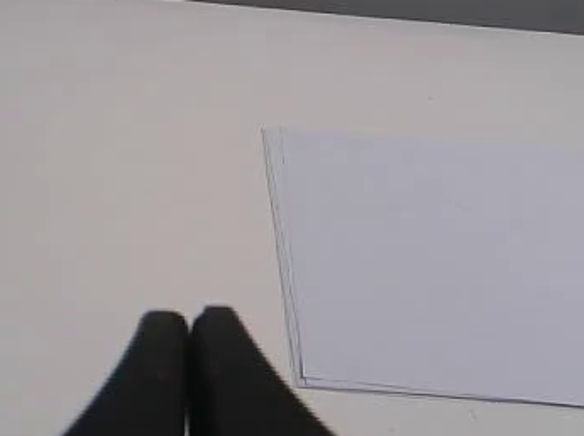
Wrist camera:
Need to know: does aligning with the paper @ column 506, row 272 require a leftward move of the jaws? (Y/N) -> N.
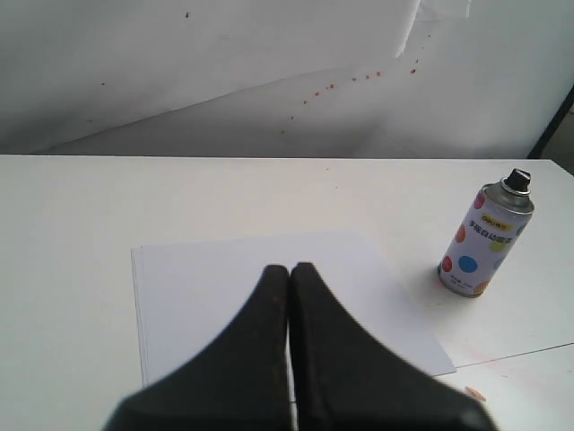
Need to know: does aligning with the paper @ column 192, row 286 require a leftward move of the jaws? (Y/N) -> Y.
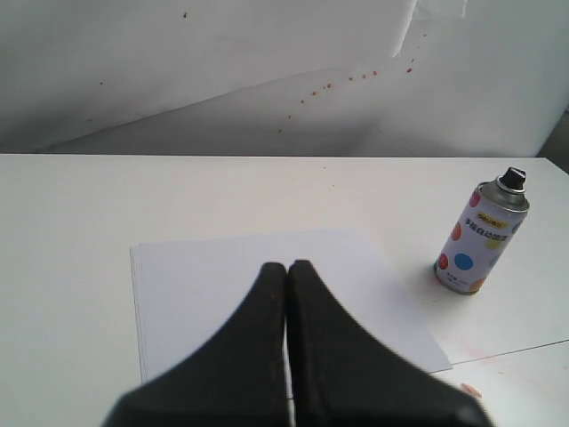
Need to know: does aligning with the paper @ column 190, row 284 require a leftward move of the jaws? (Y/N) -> Y.
